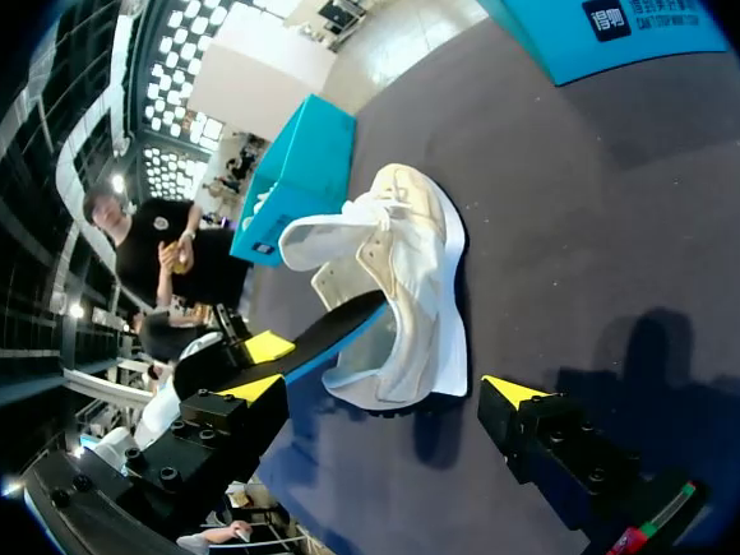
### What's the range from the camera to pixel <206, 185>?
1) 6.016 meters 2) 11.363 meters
1)

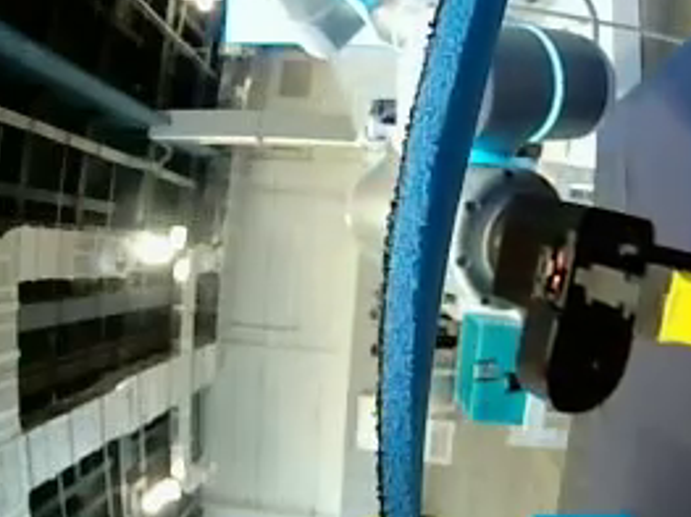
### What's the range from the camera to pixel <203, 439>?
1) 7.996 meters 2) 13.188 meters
1)

